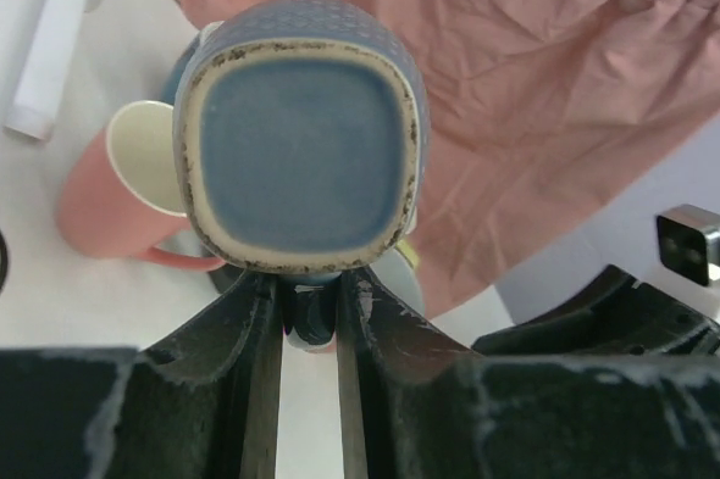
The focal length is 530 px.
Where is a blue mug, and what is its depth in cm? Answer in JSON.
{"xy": [302, 118], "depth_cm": 8.9}
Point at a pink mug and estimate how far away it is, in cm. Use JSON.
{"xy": [118, 211], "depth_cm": 30.8}
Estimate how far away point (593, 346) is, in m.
0.34
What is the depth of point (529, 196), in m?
0.55
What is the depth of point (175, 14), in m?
0.55
